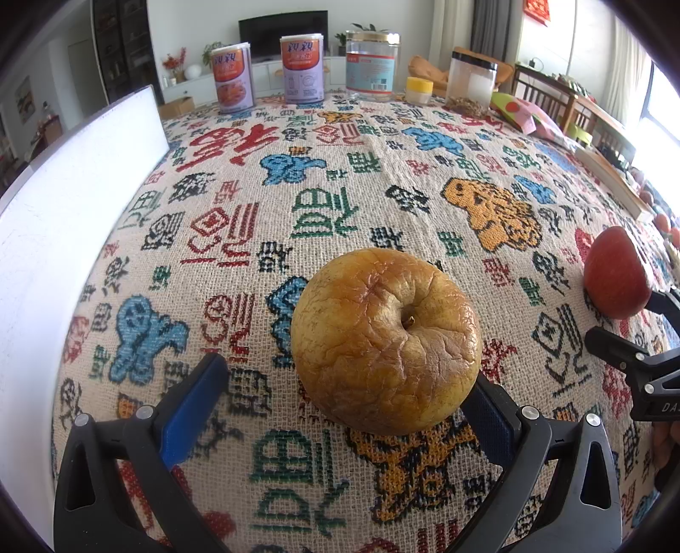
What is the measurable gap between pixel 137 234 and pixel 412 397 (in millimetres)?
217

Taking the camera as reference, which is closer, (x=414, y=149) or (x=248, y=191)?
(x=248, y=191)

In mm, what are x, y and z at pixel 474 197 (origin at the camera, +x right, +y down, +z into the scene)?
(112, -69, 185)

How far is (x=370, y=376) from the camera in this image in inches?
2.53

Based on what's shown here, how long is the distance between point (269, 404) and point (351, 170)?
0.181 metres

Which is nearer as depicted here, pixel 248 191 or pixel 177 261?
pixel 177 261

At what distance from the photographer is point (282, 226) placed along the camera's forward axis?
0.530 ft

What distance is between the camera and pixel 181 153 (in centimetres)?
24.6

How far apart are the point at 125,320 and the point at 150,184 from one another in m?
0.168

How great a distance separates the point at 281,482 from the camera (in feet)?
0.259

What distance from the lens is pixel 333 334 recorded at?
0.069 m

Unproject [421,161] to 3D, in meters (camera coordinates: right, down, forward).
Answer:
(0.079, -0.111, 0.217)

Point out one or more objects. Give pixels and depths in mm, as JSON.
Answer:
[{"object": "yellow apple", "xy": [385, 340], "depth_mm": 68}, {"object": "tablecloth", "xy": [340, 178], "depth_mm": 195}]

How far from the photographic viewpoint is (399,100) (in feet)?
1.195

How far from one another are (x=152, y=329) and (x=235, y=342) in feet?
0.175

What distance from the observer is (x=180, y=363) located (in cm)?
10.7

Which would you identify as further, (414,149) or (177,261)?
(414,149)

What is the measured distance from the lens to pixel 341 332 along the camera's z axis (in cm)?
6.9
